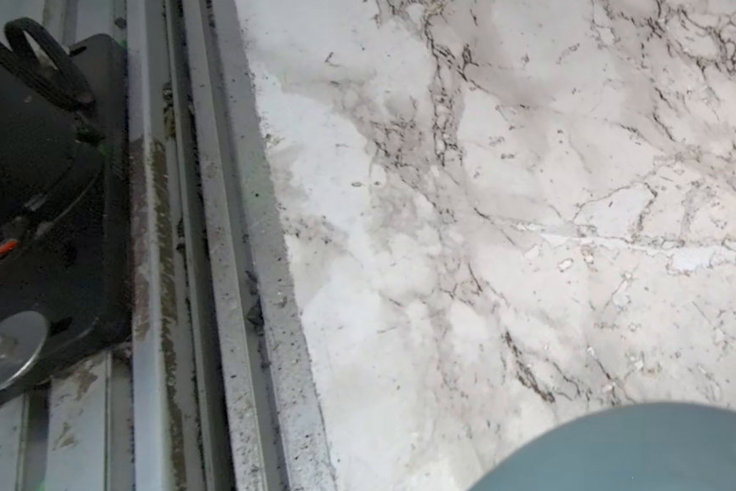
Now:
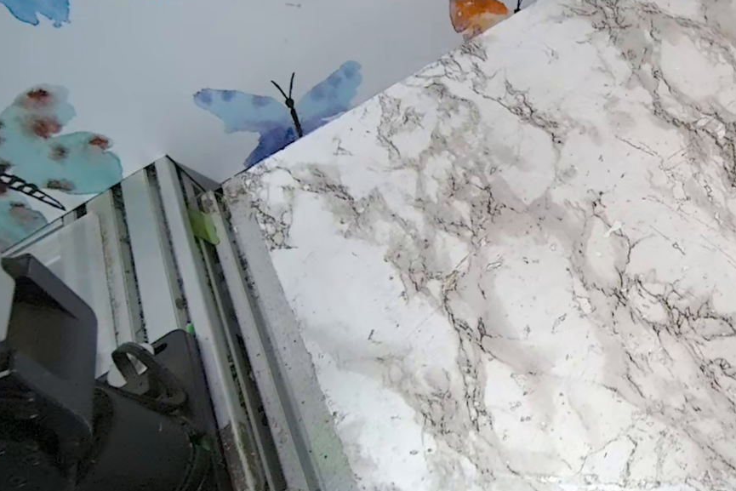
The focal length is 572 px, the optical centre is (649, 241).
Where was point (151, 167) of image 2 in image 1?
out of view
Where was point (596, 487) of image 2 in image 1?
[592, 240]
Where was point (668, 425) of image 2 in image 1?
[704, 175]
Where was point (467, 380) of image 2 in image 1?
[439, 110]
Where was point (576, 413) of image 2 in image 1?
[577, 153]
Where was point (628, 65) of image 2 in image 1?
out of view
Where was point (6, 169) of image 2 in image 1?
out of view
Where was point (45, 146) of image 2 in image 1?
out of view
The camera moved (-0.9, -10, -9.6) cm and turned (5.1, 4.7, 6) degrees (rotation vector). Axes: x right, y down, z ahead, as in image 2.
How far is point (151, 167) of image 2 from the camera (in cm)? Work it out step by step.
Match in image 1: out of view, so can't triangulate
Estimated depth ≈ 50.5 cm
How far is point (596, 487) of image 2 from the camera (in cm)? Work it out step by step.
Match in image 1: (592, 240)
Lens distortion: small, but non-square pixels can throw off triangulation
Estimated depth ≈ 30.4 cm
